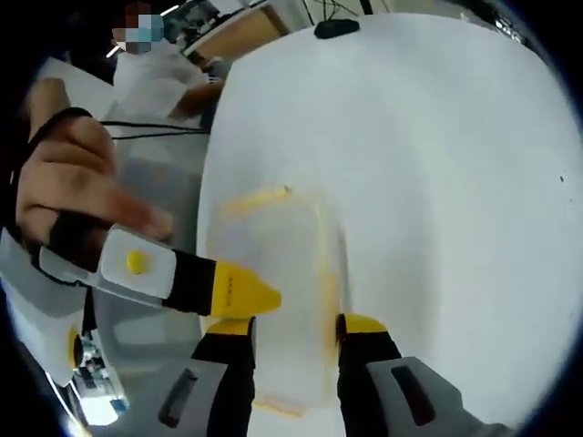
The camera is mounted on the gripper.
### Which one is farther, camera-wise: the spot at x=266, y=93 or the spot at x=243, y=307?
From the camera's viewpoint, the farther of the spot at x=266, y=93 and the spot at x=243, y=307 is the spot at x=266, y=93.

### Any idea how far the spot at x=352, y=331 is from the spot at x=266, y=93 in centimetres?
The real-world distance between the spot at x=352, y=331 and the spot at x=266, y=93 is approximately 35.0 cm.

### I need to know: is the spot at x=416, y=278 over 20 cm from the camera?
no

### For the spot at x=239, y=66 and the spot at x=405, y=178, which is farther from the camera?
Of the spot at x=239, y=66 and the spot at x=405, y=178, the camera is farther from the spot at x=239, y=66.

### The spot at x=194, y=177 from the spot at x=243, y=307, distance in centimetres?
distance from the spot at x=194, y=177 to the spot at x=243, y=307 is roughly 30.7 cm

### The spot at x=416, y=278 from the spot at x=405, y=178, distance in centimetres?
Measured point to point, the spot at x=416, y=278 and the spot at x=405, y=178 are 9.6 cm apart.

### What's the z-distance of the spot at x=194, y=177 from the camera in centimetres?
The distance between the lens and the spot at x=194, y=177 is 31.2 cm.

